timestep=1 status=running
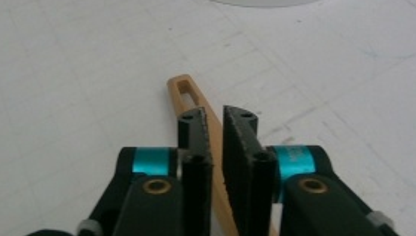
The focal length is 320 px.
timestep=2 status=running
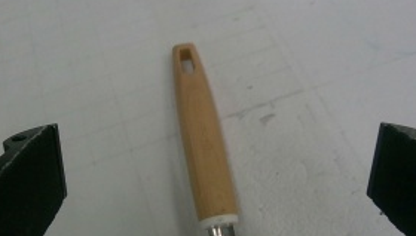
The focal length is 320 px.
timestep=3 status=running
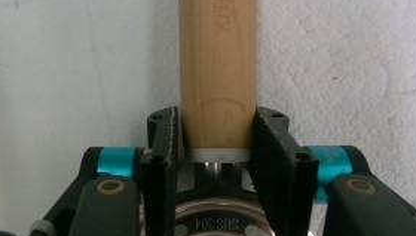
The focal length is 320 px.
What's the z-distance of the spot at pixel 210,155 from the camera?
About 3.4 in from the camera.

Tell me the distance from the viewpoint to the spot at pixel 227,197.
That's 3.4 in.

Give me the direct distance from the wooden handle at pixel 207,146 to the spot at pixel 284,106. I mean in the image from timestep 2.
Approximately 2.5 in.

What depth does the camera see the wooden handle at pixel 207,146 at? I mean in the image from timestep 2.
The wooden handle at pixel 207,146 sits about 7.1 in away.

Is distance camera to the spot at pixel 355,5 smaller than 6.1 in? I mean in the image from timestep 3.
Yes

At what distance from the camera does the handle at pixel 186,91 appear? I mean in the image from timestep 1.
Around 8.0 in.

